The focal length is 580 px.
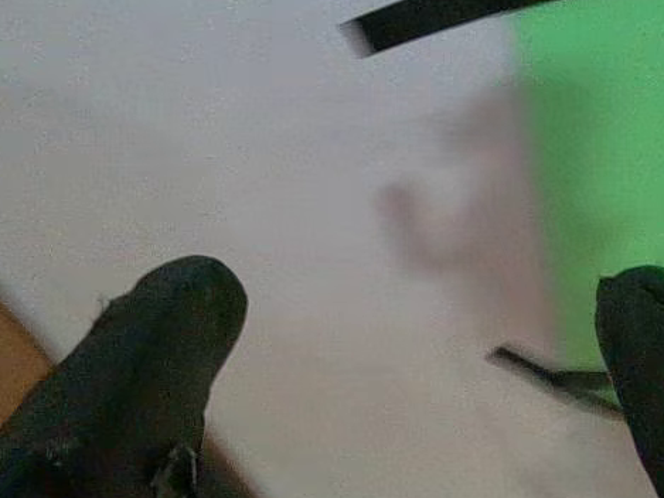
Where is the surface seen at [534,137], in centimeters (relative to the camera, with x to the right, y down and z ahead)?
(8.4, -4.6, 23.5)

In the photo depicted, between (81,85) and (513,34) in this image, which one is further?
(81,85)

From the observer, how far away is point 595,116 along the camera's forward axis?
0.22 metres

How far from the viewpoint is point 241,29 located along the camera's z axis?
248 mm

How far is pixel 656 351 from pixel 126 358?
0.230 ft

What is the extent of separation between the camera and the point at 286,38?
244 millimetres

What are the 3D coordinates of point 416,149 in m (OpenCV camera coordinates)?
(0.038, -0.045, 0.257)

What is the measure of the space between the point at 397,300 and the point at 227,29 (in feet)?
0.53

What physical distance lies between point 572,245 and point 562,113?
6.6cm

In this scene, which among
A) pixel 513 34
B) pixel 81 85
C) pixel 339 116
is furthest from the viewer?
pixel 81 85

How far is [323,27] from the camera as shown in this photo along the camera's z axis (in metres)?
0.24

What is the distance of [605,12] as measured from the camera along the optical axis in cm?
19.7

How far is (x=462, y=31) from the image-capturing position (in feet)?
0.72

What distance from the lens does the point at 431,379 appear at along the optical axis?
35.0 cm

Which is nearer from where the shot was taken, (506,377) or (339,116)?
(339,116)

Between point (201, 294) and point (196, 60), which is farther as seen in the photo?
point (196, 60)

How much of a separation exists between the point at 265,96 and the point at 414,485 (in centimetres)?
31.4

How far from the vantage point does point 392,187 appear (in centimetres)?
27.4

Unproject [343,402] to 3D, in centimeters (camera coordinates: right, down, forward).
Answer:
(0.8, 10.4, 39.3)

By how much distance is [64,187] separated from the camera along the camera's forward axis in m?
0.34

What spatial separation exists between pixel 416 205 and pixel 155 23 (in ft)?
0.47

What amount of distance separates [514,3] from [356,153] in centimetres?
9.5

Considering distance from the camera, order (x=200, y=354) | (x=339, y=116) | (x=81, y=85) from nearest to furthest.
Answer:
(x=200, y=354), (x=339, y=116), (x=81, y=85)
